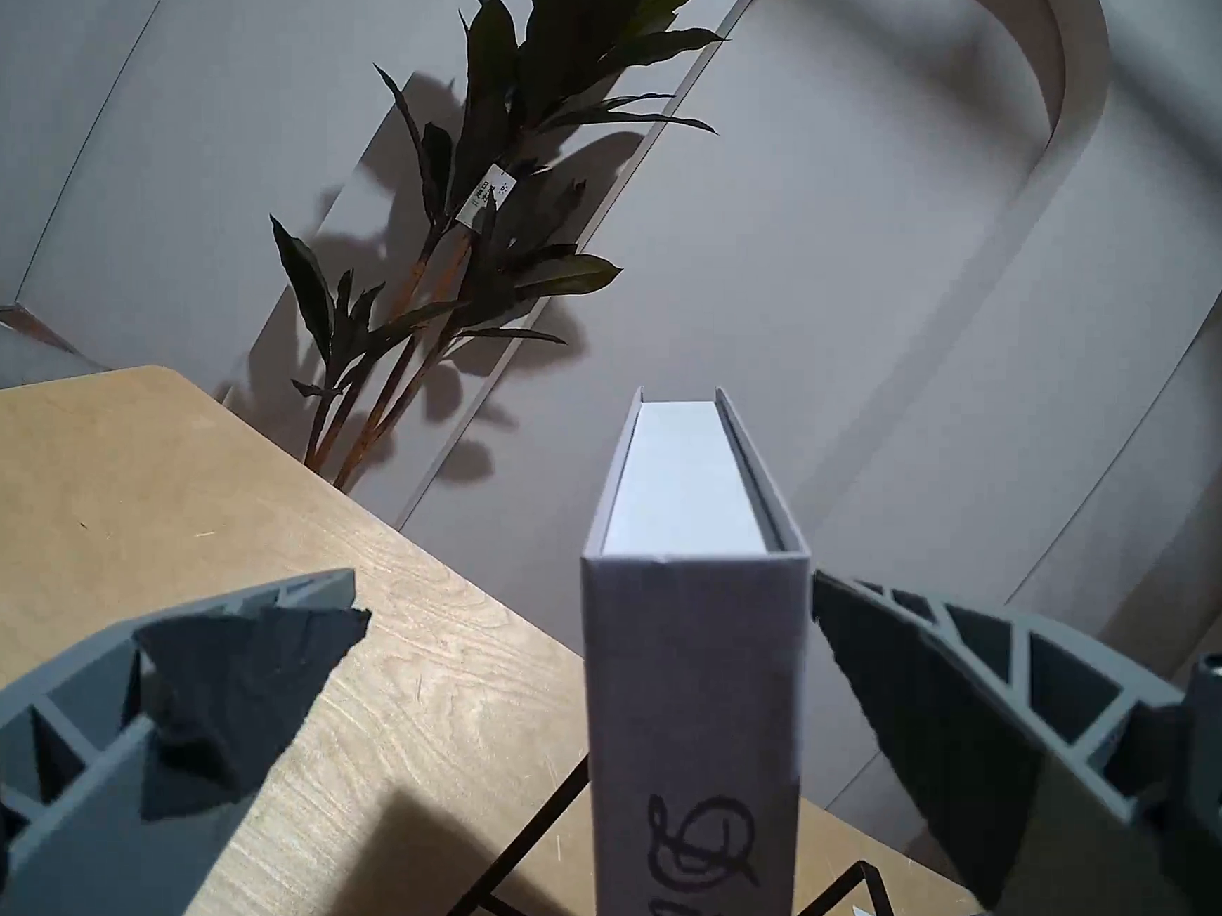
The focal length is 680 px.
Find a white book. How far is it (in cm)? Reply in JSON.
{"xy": [697, 577], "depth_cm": 8.5}
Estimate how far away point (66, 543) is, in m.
0.311
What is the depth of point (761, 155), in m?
1.576
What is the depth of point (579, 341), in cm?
166.6
